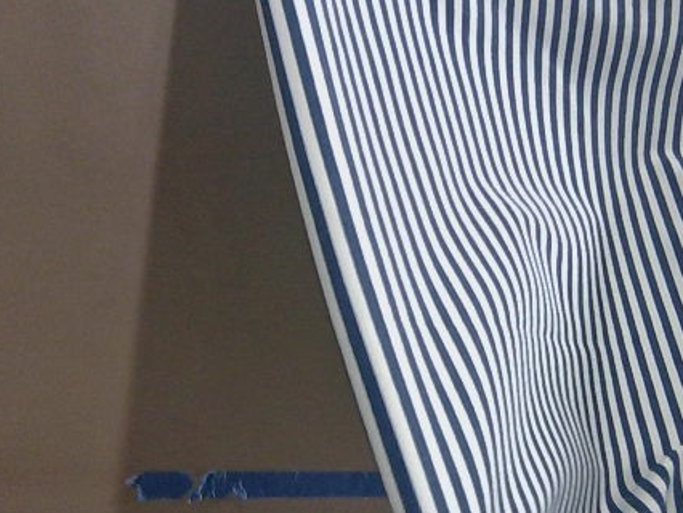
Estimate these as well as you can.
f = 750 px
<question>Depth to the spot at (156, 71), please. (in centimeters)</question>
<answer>Its depth is about 24.7 centimeters.</answer>
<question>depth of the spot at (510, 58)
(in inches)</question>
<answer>About 10.1 inches.</answer>
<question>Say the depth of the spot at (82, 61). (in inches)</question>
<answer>About 9.6 inches.</answer>
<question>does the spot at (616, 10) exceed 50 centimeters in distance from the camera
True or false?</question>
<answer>False.</answer>
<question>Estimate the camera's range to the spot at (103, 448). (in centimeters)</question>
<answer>25.6 centimeters or so.</answer>
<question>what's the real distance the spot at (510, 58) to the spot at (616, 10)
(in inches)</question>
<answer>About 2.0 inches.</answer>
